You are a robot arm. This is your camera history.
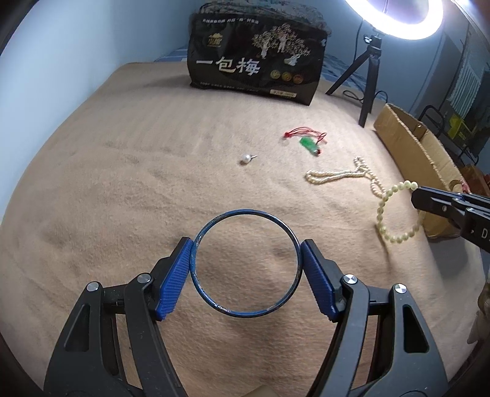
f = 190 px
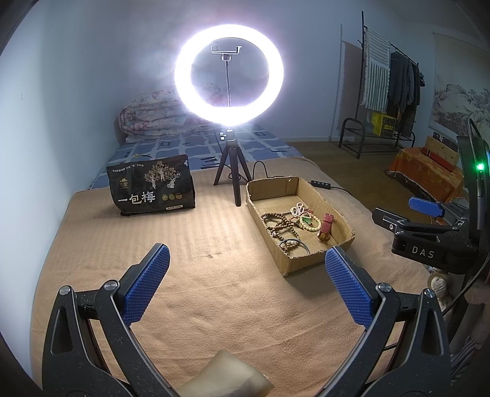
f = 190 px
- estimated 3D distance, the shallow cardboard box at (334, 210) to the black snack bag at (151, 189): 45.5 centimeters
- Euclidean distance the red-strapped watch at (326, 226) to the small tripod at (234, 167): 28.0 centimeters
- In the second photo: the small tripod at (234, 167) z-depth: 50.3 centimeters
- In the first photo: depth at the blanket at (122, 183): 15.9 centimeters
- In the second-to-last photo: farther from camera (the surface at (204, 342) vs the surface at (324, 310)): the surface at (204, 342)
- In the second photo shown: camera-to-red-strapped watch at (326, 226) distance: 36.5 centimeters
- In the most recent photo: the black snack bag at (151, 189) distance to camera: 45.0 centimeters
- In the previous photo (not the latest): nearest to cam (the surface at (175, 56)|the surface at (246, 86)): the surface at (246, 86)
